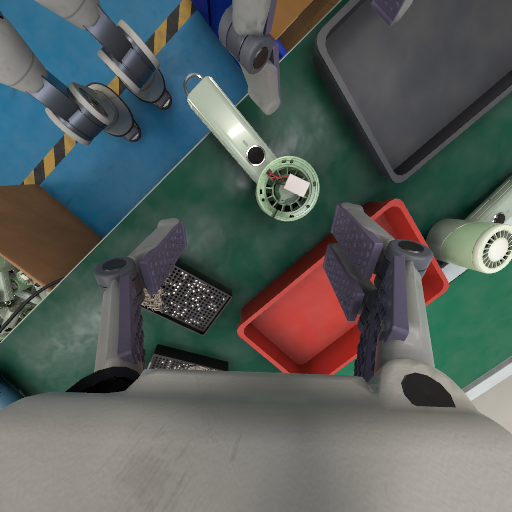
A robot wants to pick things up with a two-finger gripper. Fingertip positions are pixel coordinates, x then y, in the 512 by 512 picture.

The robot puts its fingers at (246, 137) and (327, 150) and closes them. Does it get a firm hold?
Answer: No

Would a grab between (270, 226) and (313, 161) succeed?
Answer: Yes

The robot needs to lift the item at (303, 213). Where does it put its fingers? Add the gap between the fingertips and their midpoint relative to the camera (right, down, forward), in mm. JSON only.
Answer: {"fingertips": [[271, 224], [293, 147]], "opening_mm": 84, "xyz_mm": [28, -74, 248]}

